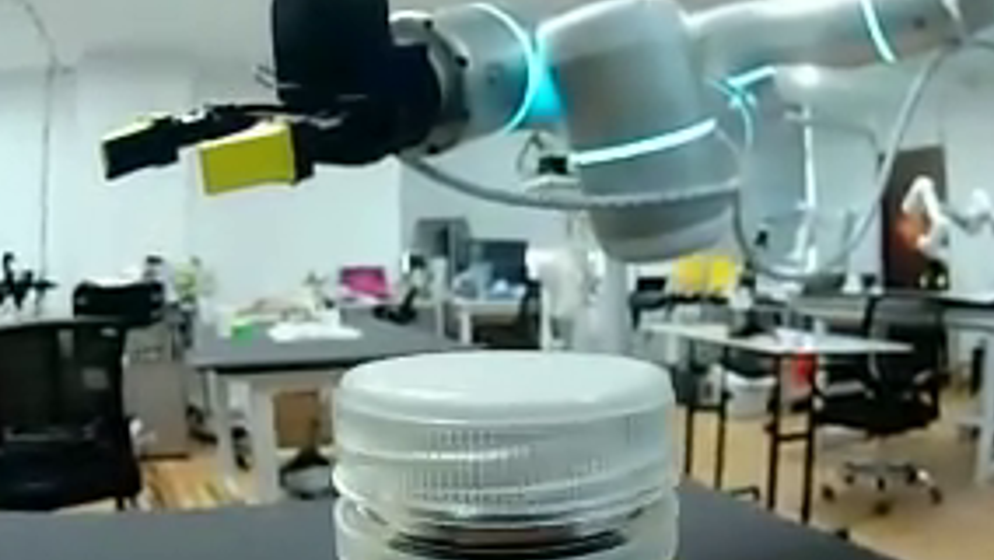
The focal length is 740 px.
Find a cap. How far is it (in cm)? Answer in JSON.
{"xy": [505, 474], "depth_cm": 8.3}
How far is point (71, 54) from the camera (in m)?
3.220
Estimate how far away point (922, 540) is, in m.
2.378
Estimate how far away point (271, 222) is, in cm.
375.4
